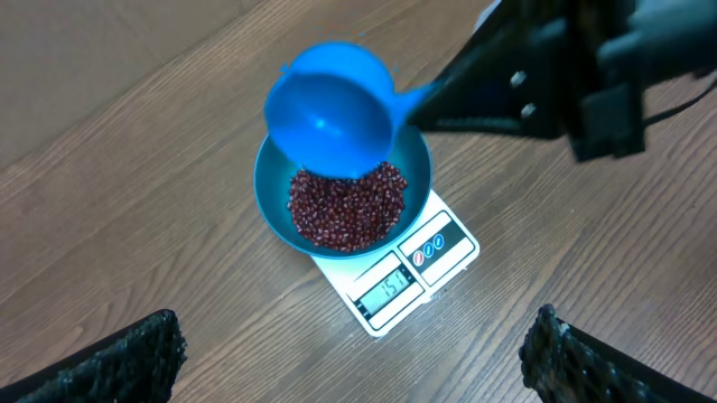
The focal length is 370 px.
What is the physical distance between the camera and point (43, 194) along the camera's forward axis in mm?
466

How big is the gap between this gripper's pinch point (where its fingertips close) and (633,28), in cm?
14.4

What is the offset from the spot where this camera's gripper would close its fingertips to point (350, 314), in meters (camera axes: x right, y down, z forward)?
(-0.010, 0.087, 0.300)

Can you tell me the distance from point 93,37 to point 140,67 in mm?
69

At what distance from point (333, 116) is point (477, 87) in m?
0.094

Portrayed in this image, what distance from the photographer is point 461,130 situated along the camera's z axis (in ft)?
0.693

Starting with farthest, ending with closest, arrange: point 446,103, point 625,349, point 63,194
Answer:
point 63,194 > point 625,349 > point 446,103

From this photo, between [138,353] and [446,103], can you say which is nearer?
[138,353]

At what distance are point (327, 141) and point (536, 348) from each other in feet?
0.620

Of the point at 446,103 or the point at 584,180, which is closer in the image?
the point at 446,103

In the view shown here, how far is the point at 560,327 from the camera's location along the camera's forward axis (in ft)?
0.272

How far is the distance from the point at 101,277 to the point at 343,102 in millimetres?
384

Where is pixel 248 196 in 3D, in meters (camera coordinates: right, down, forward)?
(-0.137, -0.007, 0.447)

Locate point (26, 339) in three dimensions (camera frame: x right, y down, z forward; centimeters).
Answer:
(-37.7, 15.5, 40.7)

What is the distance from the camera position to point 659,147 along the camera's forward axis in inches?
17.12

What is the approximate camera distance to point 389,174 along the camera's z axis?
0.390m

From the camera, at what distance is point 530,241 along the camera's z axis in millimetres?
409

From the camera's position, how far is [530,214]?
0.418m

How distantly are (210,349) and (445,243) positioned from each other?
280mm

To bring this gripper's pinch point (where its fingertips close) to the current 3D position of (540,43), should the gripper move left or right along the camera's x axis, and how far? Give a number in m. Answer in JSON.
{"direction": "right", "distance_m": 0.078}

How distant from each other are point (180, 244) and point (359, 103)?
31.6 cm

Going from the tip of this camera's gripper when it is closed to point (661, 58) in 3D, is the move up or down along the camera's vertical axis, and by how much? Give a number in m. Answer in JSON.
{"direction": "up", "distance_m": 0.094}

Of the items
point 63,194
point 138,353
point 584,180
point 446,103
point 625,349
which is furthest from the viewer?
point 63,194

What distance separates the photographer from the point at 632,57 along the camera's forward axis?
13.2 cm

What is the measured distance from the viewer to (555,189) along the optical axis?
0.426m

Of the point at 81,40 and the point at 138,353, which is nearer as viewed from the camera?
the point at 138,353

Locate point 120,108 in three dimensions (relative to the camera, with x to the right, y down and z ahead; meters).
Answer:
(-0.333, -0.132, 0.501)
